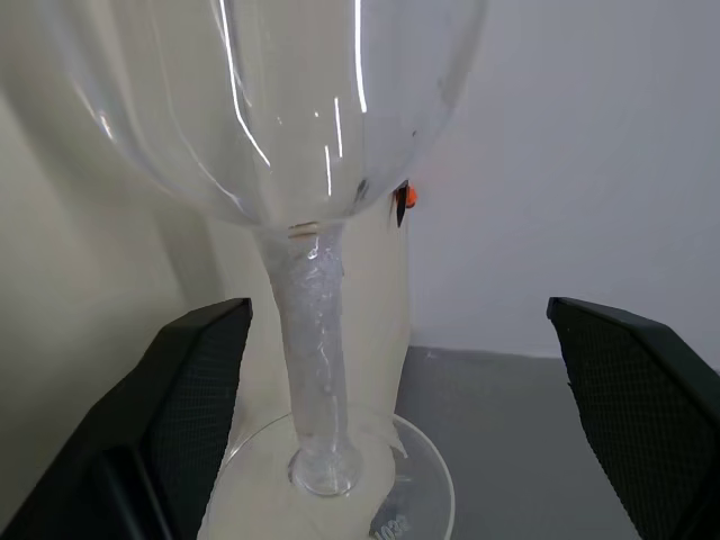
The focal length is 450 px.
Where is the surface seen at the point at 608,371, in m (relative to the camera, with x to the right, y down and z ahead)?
(0.047, 0.019, 0.081)

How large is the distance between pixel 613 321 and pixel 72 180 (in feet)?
0.35

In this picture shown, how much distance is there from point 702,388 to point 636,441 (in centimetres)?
1.5

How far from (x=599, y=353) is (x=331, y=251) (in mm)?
58

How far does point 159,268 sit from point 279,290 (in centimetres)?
3.2

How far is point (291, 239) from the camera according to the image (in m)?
0.10

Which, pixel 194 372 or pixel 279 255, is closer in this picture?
pixel 194 372

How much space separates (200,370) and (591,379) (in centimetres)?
7.3

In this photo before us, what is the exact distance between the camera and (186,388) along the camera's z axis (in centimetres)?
6.6

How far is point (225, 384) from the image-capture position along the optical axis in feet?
0.28

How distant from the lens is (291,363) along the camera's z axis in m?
0.11

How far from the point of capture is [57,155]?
0.08m

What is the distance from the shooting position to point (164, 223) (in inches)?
4.29

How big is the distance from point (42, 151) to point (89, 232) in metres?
0.02

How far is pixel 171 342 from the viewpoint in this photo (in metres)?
0.07

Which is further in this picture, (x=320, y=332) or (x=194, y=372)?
(x=320, y=332)

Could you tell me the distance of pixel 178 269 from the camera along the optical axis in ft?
0.38

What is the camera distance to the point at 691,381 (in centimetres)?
6.5

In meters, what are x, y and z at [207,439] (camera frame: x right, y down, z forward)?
(-0.025, 0.029, 0.074)

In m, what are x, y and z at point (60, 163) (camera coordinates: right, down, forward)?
(-0.056, -0.020, 0.083)
